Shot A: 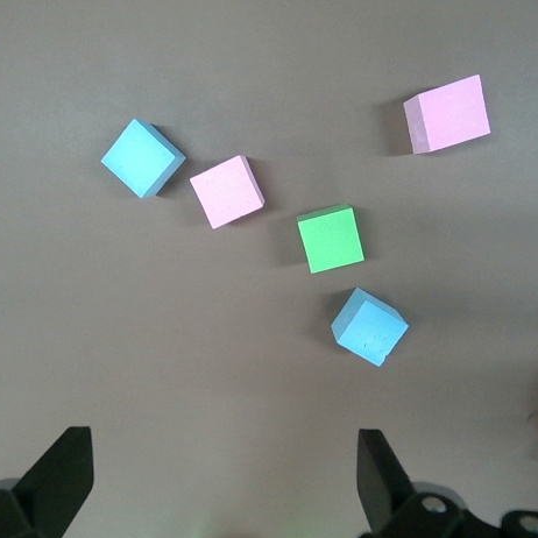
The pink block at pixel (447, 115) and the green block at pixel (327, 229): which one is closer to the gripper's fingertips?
green block
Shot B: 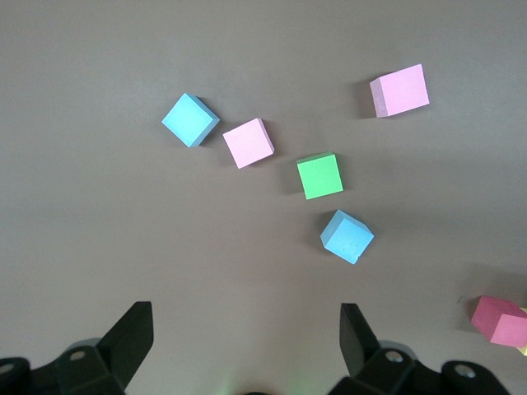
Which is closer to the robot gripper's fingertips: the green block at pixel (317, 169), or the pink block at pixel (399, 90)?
green block
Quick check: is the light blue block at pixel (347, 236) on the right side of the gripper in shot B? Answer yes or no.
yes
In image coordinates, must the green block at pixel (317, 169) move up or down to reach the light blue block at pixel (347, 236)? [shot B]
down
